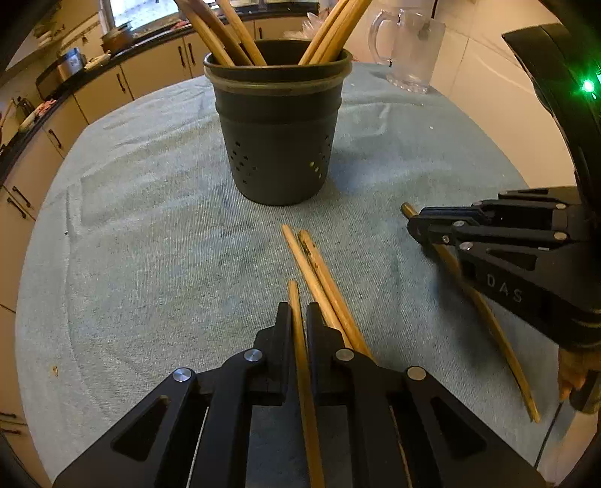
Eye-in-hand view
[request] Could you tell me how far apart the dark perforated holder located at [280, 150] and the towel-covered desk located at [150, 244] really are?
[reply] Approx. 11.4 centimeters.
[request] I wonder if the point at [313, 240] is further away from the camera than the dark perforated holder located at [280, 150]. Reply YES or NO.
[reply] YES.
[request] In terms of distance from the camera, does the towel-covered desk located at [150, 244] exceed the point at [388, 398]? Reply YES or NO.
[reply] YES.
